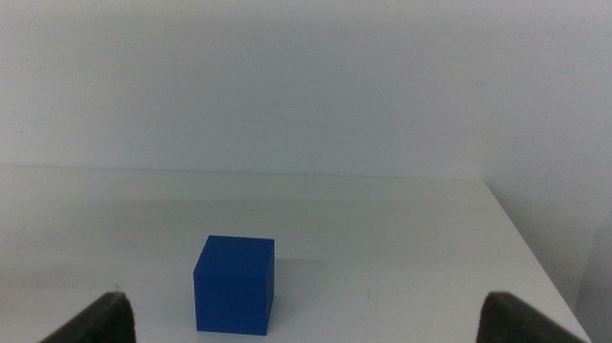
estimated depth of the spot at pixel (526, 299) (millimeters):
451
more distant: the spot at pixel (219, 56) or the spot at pixel (229, 268):
spot at pixel (219, 56)
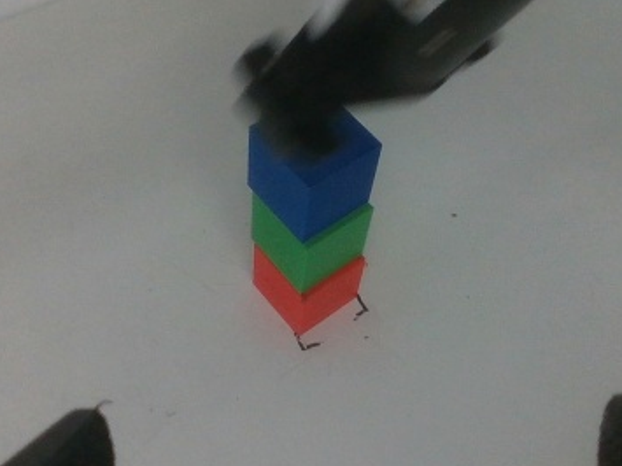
estimated depth of the spot at pixel (556, 95) (millimeters):
640
more distant: the spot at pixel (388, 246) or the spot at pixel (577, 9):
spot at pixel (577, 9)
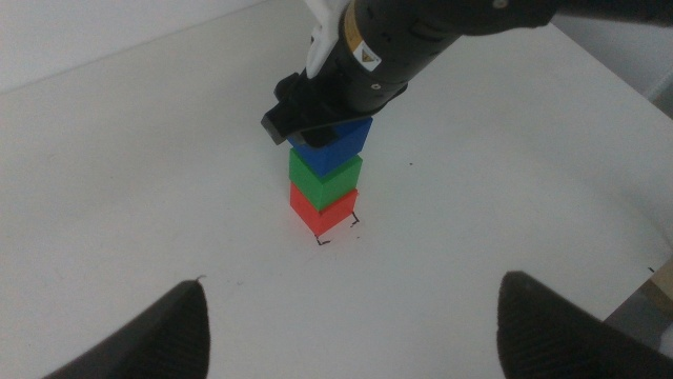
estimated depth of the spot at pixel (204, 55) (millimeters):
634
more distant: the spot at pixel (593, 80) or the spot at pixel (525, 259):
spot at pixel (593, 80)
